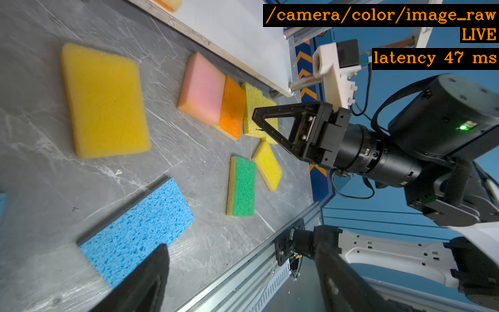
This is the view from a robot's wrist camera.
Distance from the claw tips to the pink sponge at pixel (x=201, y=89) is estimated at 26.6 cm.
